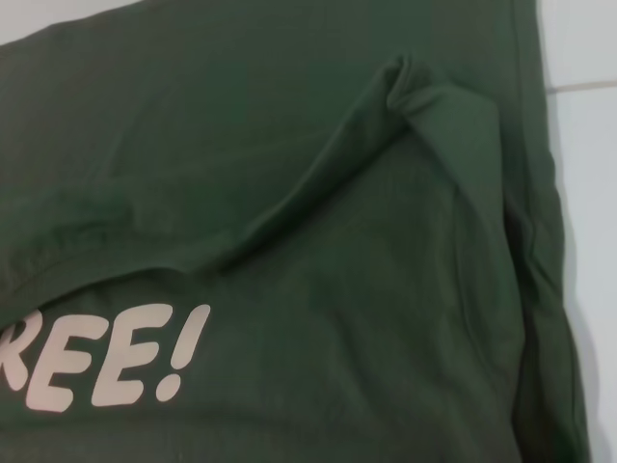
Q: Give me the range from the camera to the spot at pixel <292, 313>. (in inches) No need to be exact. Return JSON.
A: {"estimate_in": 11}
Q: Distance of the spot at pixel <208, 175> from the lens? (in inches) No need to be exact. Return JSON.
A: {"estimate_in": 13}
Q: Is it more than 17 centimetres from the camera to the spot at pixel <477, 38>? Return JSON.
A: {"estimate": true}
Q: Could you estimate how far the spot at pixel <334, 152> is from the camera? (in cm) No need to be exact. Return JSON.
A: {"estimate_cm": 28}
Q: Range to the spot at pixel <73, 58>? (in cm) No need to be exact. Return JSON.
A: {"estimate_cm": 48}
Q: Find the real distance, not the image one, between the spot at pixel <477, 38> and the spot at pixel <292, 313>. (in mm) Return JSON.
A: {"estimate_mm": 183}
